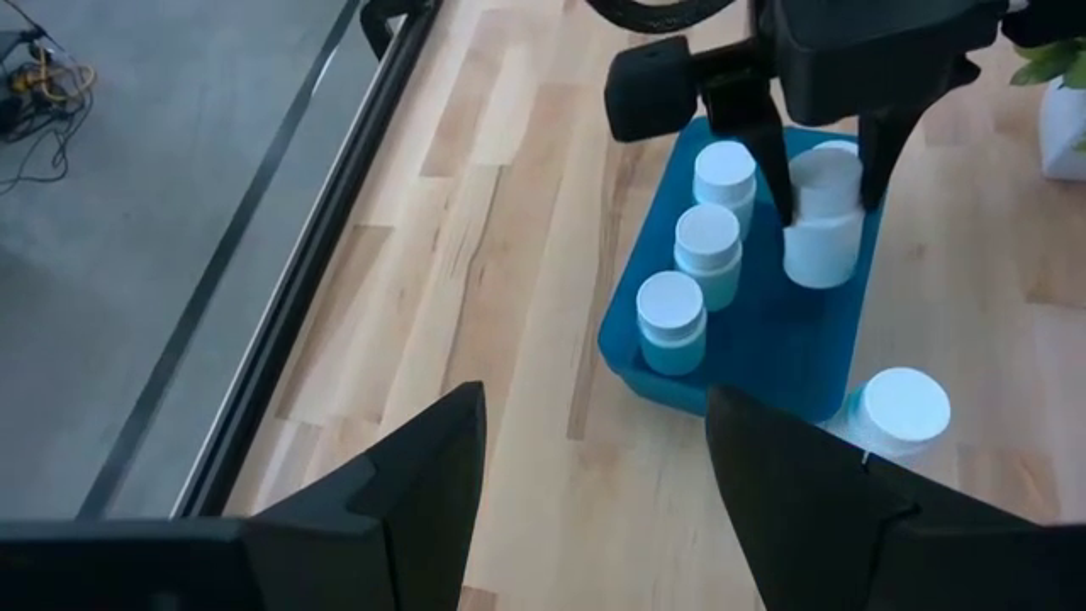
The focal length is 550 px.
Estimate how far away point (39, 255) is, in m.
2.02
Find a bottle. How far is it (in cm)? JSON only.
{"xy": [706, 228], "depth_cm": 31.6}
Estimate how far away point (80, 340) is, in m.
1.78
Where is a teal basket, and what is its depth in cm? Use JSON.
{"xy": [783, 333], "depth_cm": 35.2}
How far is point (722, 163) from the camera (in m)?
0.33
